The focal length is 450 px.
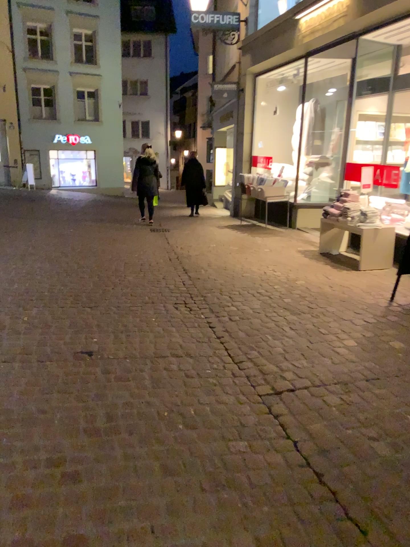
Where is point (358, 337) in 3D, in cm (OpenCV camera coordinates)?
(115, 52, 336)

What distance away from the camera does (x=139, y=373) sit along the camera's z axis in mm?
2756

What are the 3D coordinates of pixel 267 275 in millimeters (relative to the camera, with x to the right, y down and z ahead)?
(686, 89, 4941)

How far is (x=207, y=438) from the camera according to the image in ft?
7.11

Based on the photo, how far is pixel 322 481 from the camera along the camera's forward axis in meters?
1.92

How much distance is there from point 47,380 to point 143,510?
1.16 meters

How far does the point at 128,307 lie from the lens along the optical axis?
3.93 metres

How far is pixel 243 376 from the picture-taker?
2809 millimetres

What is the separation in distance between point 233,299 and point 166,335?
1.04 m

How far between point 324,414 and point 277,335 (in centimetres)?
107

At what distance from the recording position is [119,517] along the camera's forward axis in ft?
5.43

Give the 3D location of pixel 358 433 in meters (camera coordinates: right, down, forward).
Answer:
(0.77, 0.82, 2.24)

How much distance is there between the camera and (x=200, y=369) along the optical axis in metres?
2.87

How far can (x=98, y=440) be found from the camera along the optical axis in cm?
208

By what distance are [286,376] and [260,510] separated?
115 cm

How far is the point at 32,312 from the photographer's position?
3.63 metres

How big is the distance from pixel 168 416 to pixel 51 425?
0.57 metres

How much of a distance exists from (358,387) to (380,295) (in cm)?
184
